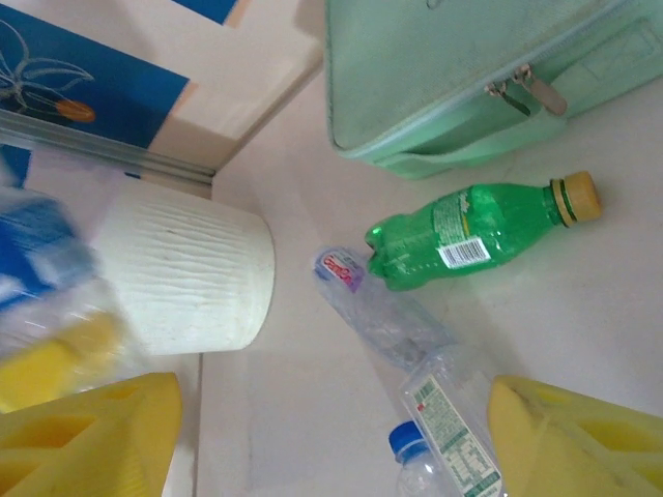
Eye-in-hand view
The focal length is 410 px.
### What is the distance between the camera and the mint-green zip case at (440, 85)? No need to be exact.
about 261 millimetres

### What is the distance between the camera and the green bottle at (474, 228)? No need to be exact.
about 263 millimetres

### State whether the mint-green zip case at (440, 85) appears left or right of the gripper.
right

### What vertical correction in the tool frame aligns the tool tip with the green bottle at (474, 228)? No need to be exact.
34 millimetres down

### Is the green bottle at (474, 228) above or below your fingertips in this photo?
above

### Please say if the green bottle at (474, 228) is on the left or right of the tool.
right

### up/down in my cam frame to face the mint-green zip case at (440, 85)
up

